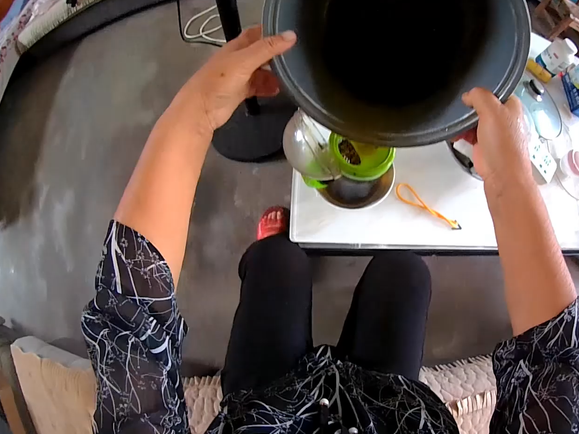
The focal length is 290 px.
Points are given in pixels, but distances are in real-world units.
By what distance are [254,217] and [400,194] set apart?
565 millimetres

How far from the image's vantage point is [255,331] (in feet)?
1.476

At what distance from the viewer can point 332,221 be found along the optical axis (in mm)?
473

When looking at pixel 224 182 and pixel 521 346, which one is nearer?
pixel 521 346

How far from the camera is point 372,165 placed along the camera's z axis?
12.43 inches

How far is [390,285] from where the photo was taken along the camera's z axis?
1.402 feet

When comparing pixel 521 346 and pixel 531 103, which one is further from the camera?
pixel 531 103

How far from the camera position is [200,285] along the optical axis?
94.9 cm

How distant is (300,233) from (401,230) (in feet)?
0.552

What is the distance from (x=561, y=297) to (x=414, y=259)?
27.5 cm

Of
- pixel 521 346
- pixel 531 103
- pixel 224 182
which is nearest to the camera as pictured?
pixel 521 346

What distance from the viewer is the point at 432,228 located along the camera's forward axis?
0.452 meters

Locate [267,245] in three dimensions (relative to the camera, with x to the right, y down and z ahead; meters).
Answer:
(-0.038, 0.047, 0.481)

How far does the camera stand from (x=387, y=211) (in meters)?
0.466

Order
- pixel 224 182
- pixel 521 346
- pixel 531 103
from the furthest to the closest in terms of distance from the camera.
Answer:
1. pixel 224 182
2. pixel 531 103
3. pixel 521 346

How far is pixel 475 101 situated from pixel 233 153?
2.807ft

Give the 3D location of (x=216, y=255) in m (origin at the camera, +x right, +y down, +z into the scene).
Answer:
(-0.250, 0.125, 0.946)

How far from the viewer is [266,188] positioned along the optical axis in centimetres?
94.7

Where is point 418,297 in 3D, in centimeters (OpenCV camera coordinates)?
(21.2, 13.3, 42.9)

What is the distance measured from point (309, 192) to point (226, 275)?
1.877 ft

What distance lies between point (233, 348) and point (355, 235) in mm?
285

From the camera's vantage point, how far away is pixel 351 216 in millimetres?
473
